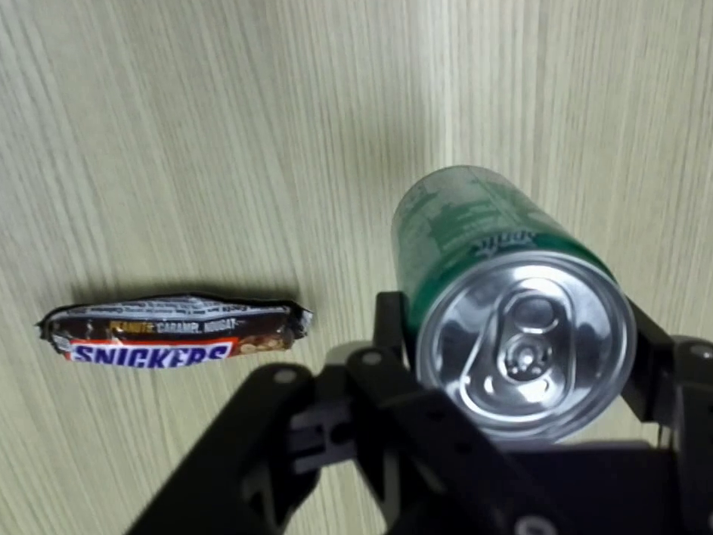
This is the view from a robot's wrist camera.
<question>please estimate depth for the dark wrapper @ (175,333)
Roughly is fine.</question>
<answer>285 mm.</answer>
<question>please estimate depth for the spot at (686,339)
Roughly is fine.</question>
<answer>126 mm.</answer>
<question>please estimate depth for the spot at (624,125)
Roughly is fine.</question>
<answer>285 mm.</answer>
<question>please estimate depth for the spot at (59,458)
Roughly is fine.</question>
<answer>348 mm.</answer>
<question>please estimate depth for the spot at (528,421)
Roughly is fine.</question>
<answer>138 mm.</answer>
<question>please estimate depth for the spot at (179,214)
Roughly is fine.</question>
<answer>285 mm.</answer>
